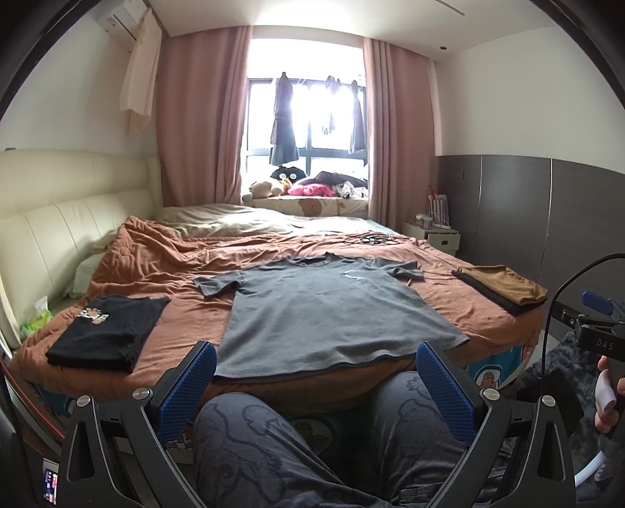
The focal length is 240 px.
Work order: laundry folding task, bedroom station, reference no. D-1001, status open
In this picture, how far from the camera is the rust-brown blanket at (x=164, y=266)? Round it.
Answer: ~84 centimetres
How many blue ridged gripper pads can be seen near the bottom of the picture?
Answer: There are two blue ridged gripper pads.
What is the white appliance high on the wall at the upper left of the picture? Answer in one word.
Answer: Air-conditioner
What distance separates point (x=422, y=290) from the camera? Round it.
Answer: ~73 centimetres
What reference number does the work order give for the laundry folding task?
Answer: The reference number is D-1001.
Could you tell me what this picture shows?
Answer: It shows a bedroom where clothes are laid out on a bed in front of a bright window, with a two-jawed gripper and a seated person's legs in the foreground.
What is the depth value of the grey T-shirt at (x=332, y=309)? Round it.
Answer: ~63 centimetres
